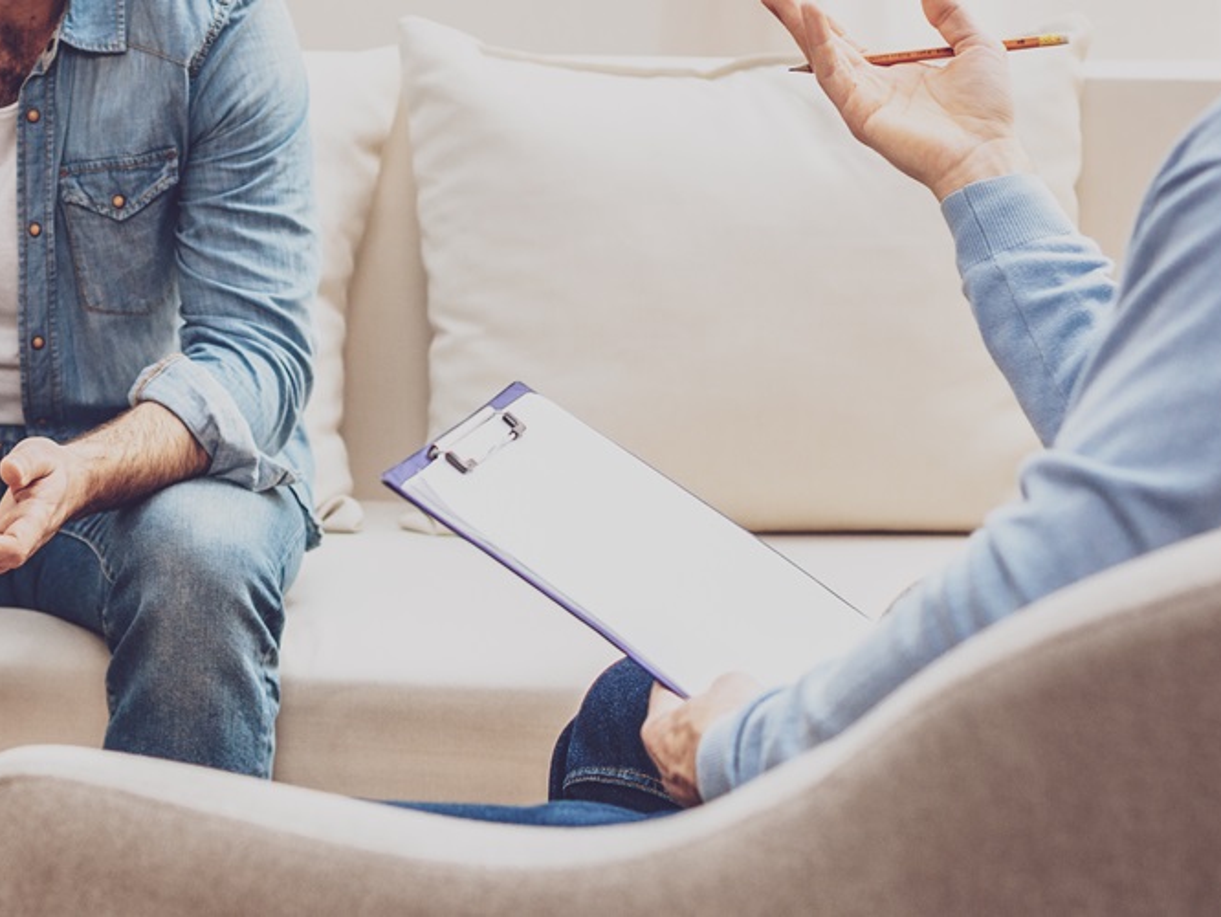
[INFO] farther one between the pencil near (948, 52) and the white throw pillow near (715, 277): The white throw pillow
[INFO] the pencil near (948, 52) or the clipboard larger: The clipboard
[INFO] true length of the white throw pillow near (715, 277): 63 cm
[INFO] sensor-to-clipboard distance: 199 cm
